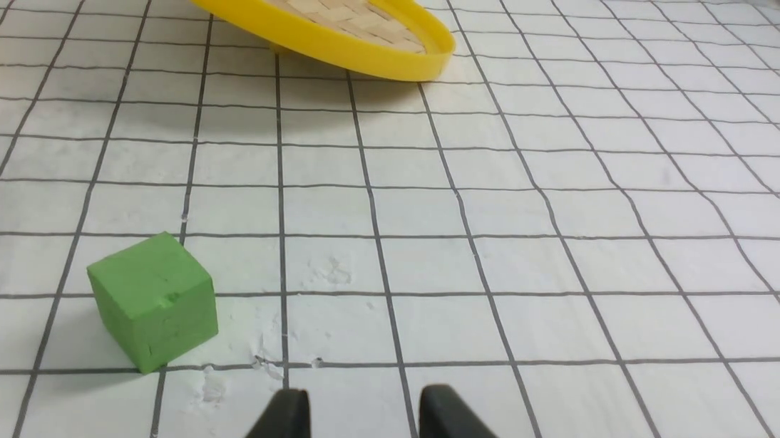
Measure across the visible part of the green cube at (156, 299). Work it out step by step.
True size ≈ 4.6 cm
Endpoints: (130, 247), (183, 353)
Apparent size = √((183 - 130)² + (353 - 247)²) = 119 px
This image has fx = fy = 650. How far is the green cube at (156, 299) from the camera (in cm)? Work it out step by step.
Depth = focal length · true size / apparent size = 650 · 4.6 / 119 = 25.1 cm
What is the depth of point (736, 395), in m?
0.265
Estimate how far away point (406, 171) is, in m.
0.360
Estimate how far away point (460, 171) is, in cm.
36.5
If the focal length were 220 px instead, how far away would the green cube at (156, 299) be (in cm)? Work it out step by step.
Depth = focal length · true size / apparent size = 220 · 4.6 / 119 = 8.5 cm
